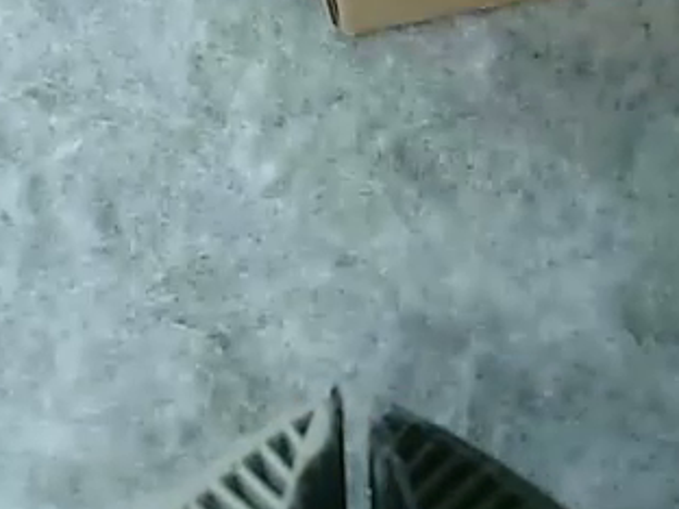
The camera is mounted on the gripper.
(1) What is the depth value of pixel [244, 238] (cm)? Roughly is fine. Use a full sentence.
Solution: Pixel [244, 238] is at a depth of 17 centimetres.
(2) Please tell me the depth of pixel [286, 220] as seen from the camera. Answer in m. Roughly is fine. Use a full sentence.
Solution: The z-distance from the camera to pixel [286, 220] is 0.17 metres.
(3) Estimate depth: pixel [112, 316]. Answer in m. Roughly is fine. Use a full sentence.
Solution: Pixel [112, 316] has a depth from the camera of 0.16 metres.
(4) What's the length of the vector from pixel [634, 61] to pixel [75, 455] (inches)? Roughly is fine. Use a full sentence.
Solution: Measured in 3D, the distance from pixel [634, 61] to pixel [75, 455] is 4 inches.
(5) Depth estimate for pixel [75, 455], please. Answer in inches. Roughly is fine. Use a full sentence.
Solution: The camera is separated from pixel [75, 455] by 6 inches.
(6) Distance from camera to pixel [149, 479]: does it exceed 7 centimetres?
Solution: yes
